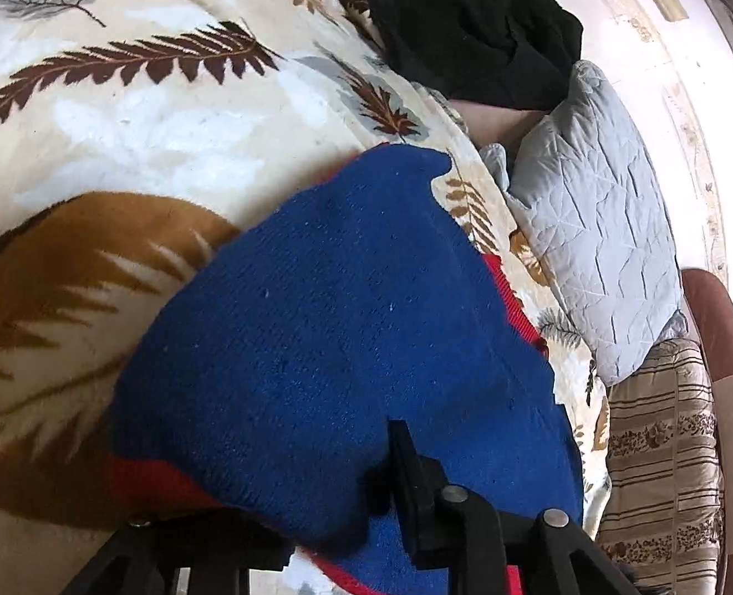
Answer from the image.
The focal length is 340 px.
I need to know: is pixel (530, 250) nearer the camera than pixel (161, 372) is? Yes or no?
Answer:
no
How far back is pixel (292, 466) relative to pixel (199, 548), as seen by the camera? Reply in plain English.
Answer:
Around 31 millimeters deeper.
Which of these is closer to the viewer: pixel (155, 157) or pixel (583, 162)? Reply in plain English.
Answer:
Closer: pixel (155, 157)
